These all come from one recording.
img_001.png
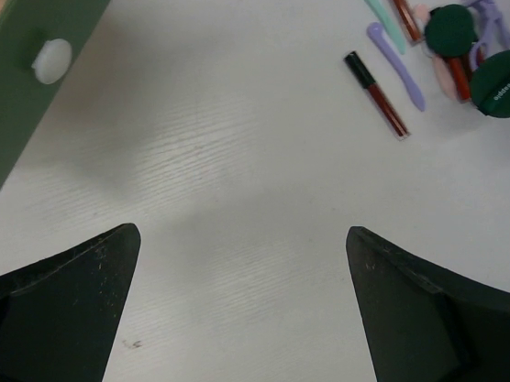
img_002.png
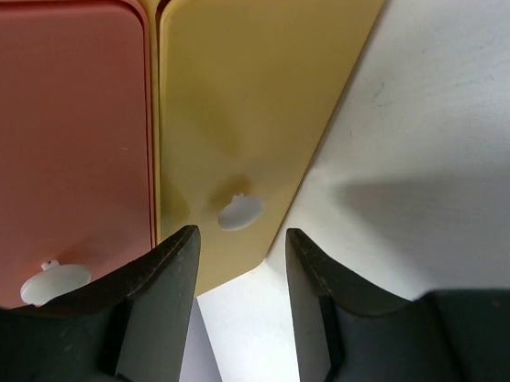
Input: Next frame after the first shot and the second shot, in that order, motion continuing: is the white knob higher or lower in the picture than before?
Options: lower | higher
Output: lower
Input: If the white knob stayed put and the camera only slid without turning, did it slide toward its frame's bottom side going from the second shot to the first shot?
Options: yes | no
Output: yes
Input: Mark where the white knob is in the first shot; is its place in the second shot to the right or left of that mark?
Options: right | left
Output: right
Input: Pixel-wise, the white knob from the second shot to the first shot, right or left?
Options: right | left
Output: left
